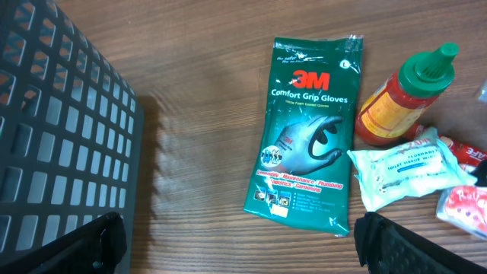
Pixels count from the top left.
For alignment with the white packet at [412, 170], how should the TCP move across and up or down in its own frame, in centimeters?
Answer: 20.6 centimeters to the right, 9.6 centimeters down.
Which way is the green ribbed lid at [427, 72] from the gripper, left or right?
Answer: Right.
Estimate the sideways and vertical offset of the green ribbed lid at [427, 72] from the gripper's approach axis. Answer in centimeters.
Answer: 15.8 centimeters to the right, 3.0 centimeters up.
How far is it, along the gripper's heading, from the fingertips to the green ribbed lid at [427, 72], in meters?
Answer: 0.143 meters.
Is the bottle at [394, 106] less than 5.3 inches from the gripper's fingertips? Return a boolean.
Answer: False
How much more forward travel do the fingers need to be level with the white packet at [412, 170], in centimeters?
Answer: 18.2 centimeters.
